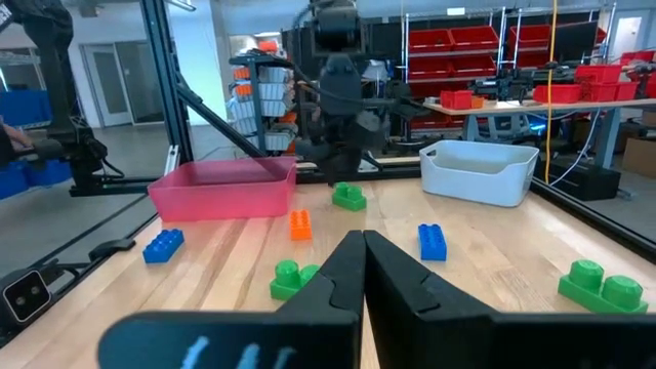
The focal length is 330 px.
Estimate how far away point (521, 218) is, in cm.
52.4
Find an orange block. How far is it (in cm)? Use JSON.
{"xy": [299, 216], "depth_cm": 53.3}
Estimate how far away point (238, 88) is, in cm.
263.7
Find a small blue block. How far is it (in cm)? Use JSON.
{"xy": [432, 236], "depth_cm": 45.1}
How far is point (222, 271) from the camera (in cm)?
43.3
